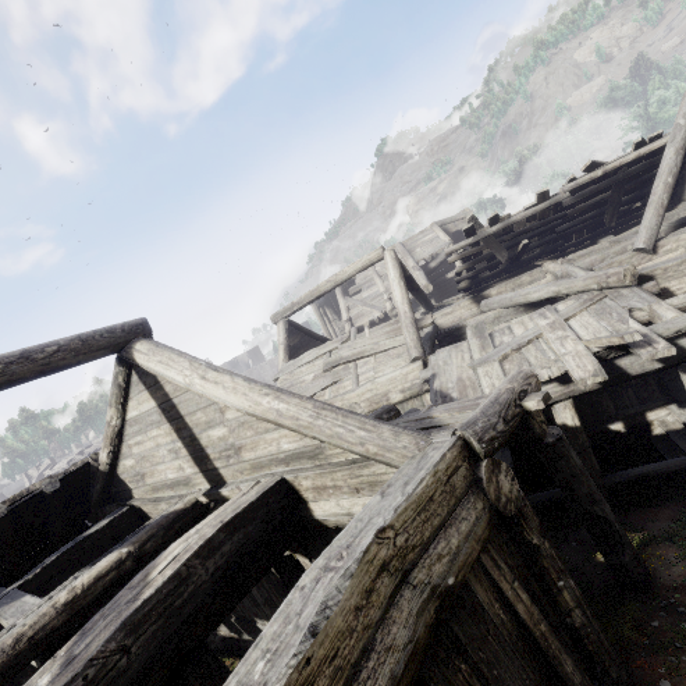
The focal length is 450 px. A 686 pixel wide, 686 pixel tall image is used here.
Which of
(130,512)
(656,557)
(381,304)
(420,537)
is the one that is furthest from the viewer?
(381,304)

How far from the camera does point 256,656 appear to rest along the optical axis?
2.36m

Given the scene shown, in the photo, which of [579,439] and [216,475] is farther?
[579,439]

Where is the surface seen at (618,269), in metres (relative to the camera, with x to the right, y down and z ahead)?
(5.77, -1.51, 9.75)

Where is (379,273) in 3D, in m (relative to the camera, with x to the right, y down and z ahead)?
(2.14, -4.15, 27.65)

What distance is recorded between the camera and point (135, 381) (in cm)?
692

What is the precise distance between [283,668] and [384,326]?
466 inches

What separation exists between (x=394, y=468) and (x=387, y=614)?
161 centimetres

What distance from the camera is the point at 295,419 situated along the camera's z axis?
16.0 feet

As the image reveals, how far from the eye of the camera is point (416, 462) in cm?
391

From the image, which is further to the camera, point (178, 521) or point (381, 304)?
point (381, 304)

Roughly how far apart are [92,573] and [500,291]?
15.5m

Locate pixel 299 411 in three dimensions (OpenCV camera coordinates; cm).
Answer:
(-49, 77, 490)

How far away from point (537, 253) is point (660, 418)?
875 cm

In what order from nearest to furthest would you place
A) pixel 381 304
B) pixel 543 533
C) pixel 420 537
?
pixel 420 537
pixel 543 533
pixel 381 304

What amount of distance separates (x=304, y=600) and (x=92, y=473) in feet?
24.4

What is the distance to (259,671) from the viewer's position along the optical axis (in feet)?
7.36

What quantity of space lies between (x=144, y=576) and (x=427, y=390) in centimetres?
863

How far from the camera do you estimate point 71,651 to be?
3.52m

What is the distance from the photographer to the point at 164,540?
602 cm

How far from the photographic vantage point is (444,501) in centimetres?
360

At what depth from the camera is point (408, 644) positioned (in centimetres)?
270

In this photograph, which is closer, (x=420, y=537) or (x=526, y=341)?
(x=420, y=537)
